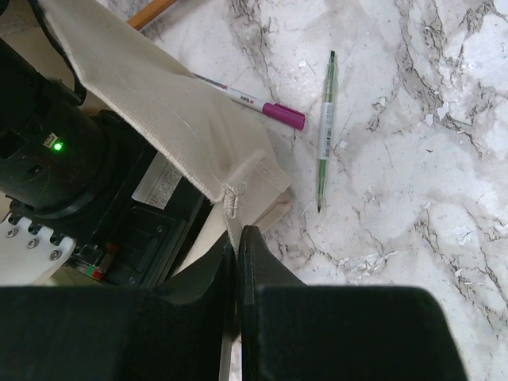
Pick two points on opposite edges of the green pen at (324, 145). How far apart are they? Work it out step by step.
Physical size ≈ 13.9 cm
Opposite edges: (318, 212), (333, 51)
Size in pixels = √((333 - 318)² + (212 - 51)²) = 162 px
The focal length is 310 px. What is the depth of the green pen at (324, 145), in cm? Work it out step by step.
Distance from the camera = focal length · physical size / size in pixels = 310 · 13.9 / 162 = 26.6 cm
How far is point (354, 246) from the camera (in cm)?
26.6
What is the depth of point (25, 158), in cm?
13.7
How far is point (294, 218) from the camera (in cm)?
28.7
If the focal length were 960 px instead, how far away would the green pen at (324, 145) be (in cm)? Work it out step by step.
Distance from the camera = focal length · physical size / size in pixels = 960 · 13.9 / 162 = 82.4 cm
